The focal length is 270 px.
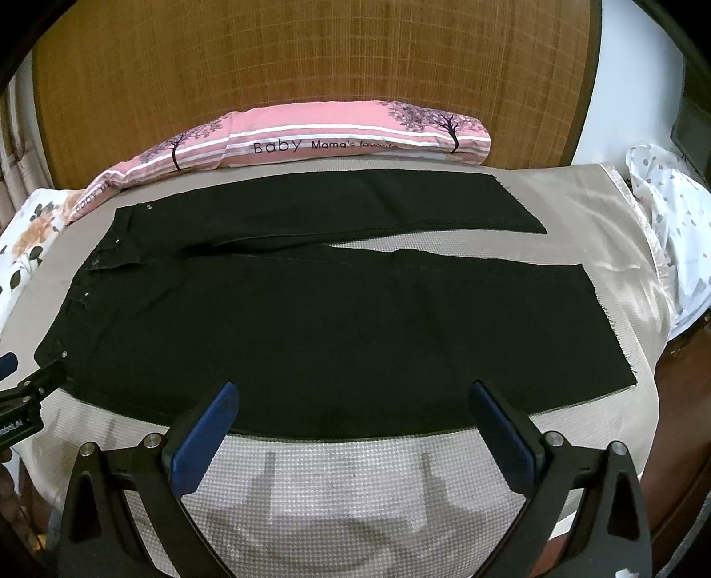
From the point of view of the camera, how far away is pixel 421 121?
18.07 inches

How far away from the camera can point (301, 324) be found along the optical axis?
24.2 cm

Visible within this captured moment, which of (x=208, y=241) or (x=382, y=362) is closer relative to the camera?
(x=382, y=362)

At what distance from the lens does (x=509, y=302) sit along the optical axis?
264mm

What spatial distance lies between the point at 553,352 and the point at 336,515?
0.248 m

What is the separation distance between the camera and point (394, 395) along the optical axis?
0.664 ft

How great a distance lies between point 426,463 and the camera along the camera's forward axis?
0.168 metres

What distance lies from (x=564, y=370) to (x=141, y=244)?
1.812 ft

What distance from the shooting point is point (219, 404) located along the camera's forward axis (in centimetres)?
9.3

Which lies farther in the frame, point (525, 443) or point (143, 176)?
point (143, 176)

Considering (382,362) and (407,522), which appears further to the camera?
(382,362)

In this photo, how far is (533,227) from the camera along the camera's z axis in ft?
1.197

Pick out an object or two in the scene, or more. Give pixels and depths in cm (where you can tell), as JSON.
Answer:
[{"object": "white spotted cloth", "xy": [676, 214]}, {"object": "hems", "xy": [524, 218], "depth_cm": 37.9}, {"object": "woven headboard", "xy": [311, 67]}, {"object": "long pink pillow", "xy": [311, 142], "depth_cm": 45.2}]

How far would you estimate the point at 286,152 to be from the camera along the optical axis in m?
0.462

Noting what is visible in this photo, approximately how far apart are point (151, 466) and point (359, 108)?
0.603m

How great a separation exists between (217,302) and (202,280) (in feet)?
0.136

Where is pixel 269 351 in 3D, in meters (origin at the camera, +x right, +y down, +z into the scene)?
(-0.071, 0.042, 0.223)

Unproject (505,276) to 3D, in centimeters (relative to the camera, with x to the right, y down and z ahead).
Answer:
(18.0, -3.0, 28.9)
